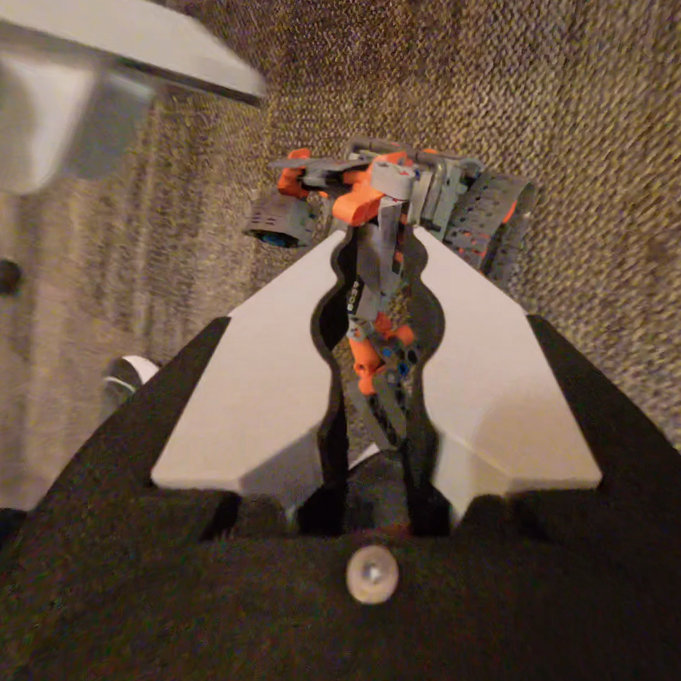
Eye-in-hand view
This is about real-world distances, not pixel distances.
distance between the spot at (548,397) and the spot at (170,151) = 69.6 cm.
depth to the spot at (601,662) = 4.7 cm.
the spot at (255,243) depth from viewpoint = 55.5 cm.
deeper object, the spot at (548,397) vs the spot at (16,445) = The spot at (16,445).
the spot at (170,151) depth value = 63.8 cm.
